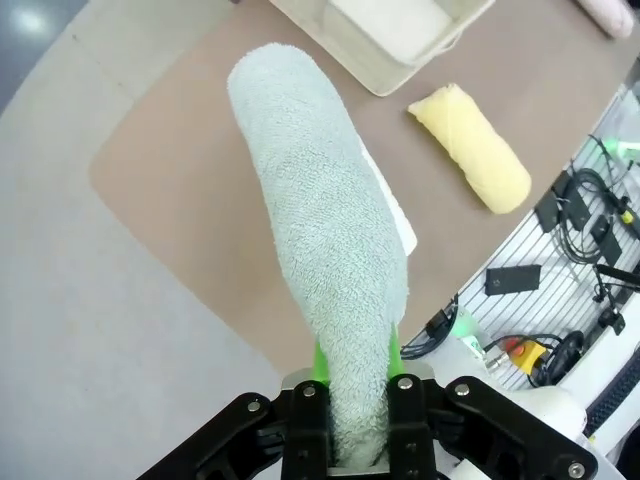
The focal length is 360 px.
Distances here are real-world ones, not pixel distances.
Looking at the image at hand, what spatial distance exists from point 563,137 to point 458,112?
0.280 meters

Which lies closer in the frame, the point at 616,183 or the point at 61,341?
the point at 616,183

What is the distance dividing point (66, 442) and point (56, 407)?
258 mm

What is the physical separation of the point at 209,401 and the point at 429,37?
62.71 inches

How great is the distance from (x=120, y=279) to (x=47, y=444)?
4.347 ft

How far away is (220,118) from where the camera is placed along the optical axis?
20.11 inches

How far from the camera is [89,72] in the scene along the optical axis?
123.4 cm

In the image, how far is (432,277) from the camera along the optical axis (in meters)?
0.577

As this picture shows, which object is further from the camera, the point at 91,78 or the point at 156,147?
the point at 91,78

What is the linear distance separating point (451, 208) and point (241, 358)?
3.915 ft

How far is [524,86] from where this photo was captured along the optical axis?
53.4 cm

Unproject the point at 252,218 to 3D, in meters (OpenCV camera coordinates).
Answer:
(-0.098, -0.038, 0.540)

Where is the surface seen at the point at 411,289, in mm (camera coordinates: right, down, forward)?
(153, 75, 578)

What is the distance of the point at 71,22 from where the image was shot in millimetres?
1181

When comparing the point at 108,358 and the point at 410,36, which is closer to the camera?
the point at 410,36

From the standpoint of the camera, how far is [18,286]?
4.411ft

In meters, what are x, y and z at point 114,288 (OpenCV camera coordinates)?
(-0.873, 0.193, 1.385)

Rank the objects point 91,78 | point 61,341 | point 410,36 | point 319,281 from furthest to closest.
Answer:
point 61,341, point 91,78, point 410,36, point 319,281

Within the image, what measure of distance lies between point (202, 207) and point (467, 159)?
402 millimetres

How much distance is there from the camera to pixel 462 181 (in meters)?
0.554

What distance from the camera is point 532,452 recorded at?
0.230ft

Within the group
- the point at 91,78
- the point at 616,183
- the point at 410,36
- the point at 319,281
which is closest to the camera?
the point at 319,281

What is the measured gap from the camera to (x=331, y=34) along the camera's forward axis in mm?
436
